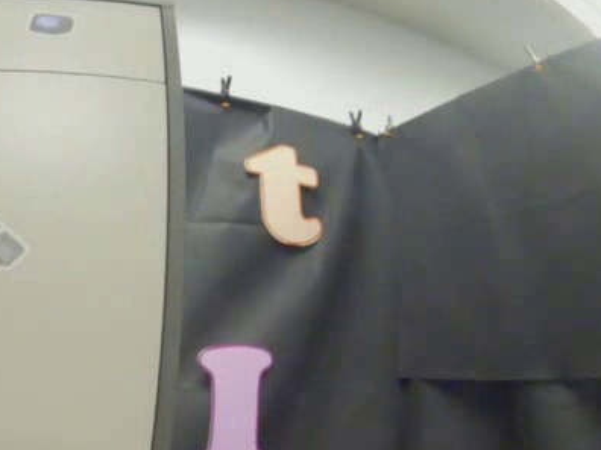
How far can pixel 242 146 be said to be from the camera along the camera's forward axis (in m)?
1.16

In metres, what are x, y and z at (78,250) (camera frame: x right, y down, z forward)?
(-0.180, 0.021, 0.369)

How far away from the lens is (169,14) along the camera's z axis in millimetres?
524

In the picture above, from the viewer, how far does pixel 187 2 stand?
1.40 meters

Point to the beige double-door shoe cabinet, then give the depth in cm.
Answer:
[38,253], 35.3 cm

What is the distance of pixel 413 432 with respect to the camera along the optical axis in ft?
3.31

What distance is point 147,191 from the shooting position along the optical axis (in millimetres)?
416

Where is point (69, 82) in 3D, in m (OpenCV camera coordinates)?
(-0.200, -0.166, 0.425)

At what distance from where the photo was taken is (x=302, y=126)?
1.27 m

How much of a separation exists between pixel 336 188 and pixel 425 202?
224 millimetres

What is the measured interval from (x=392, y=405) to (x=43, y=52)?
1.01 m

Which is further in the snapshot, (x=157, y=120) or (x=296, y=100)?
(x=296, y=100)

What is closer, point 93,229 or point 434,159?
point 93,229

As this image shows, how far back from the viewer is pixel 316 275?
108.0cm

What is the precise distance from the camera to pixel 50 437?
0.31 m

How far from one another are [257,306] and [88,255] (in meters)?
0.65

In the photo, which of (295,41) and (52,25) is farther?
(295,41)

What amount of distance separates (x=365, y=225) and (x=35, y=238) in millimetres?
928
